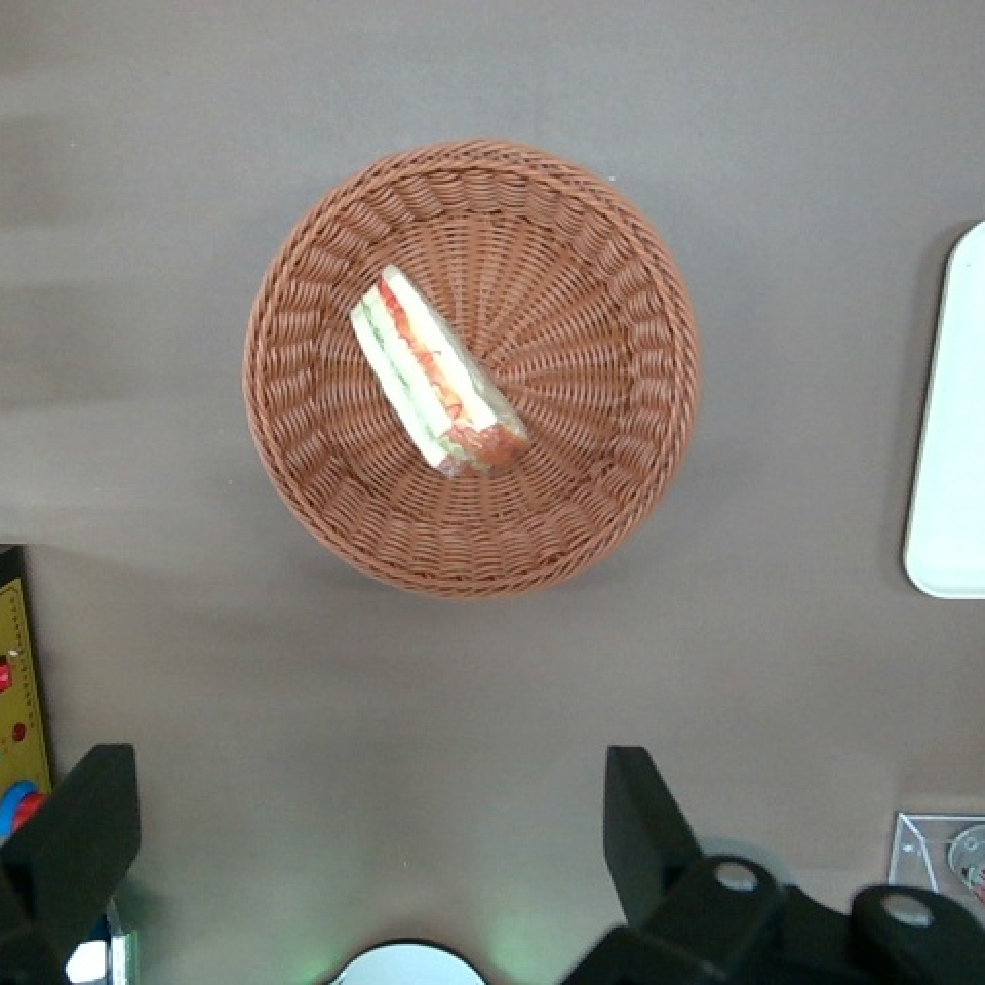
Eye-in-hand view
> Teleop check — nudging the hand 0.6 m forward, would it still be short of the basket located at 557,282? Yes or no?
no
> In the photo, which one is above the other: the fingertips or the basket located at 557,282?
In the photo, the basket located at 557,282 is above the fingertips.
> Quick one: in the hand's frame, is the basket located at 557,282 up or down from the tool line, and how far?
It's 0.136 m up.
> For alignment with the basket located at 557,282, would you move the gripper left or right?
Confirmed: right.
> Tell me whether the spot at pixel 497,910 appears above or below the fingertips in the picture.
In the picture, the spot at pixel 497,910 is below the fingertips.
